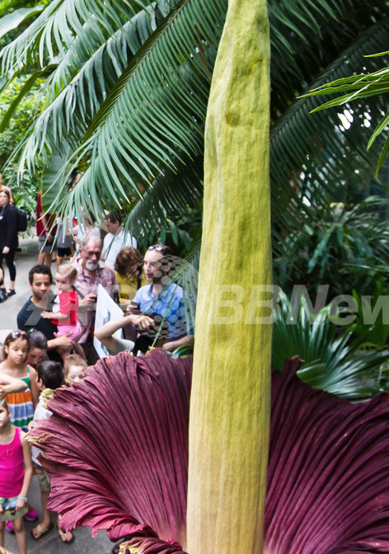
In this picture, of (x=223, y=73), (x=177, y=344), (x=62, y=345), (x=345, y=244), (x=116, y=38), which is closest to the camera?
(x=223, y=73)

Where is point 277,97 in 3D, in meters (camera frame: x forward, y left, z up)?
(2.59, -0.31, 0.66)

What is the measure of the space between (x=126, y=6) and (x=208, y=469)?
1.88 m

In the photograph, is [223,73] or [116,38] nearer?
[223,73]

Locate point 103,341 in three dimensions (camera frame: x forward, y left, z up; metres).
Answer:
(4.15, 0.54, -0.38)

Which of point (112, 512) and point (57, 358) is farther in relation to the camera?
point (57, 358)

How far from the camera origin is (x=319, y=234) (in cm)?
584

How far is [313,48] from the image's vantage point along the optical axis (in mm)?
2652

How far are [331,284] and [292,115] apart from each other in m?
3.61

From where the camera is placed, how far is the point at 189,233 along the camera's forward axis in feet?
17.7

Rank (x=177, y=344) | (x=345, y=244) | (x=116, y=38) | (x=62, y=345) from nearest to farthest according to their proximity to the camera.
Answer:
(x=116, y=38) → (x=177, y=344) → (x=62, y=345) → (x=345, y=244)

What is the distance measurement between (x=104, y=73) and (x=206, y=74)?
1.89 ft

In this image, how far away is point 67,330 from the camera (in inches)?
175

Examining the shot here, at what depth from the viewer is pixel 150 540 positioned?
1.09 meters

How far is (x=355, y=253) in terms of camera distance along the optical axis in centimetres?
593

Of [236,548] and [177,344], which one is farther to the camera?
[177,344]

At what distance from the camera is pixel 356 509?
1.26m

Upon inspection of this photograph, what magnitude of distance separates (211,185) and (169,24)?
132 cm

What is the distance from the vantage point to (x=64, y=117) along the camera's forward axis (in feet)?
8.61

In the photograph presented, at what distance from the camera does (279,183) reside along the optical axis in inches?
96.6

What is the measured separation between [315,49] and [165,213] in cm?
88

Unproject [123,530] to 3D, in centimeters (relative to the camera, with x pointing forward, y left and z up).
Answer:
(110, 11, -40)

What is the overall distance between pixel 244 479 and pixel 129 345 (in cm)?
303
